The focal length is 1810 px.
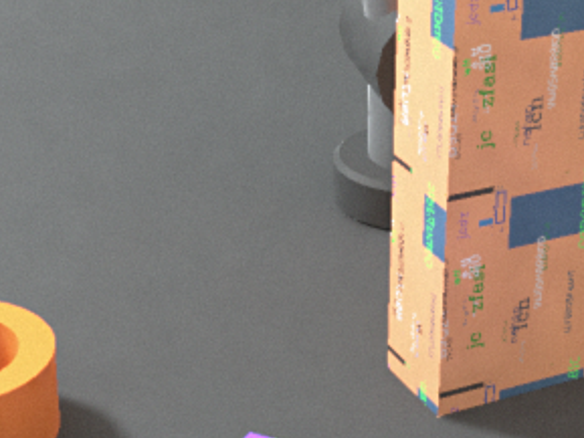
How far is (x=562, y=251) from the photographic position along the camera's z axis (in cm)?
97.4

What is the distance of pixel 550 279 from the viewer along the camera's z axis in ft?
3.210

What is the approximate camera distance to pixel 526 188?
945 mm

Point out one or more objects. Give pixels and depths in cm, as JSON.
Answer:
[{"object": "box", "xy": [574, 110], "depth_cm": 93.8}]

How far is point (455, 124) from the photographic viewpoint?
90.8 centimetres

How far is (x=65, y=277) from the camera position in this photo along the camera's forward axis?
3.711 ft

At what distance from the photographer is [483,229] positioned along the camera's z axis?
944 mm

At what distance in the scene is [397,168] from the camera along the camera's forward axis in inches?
38.26
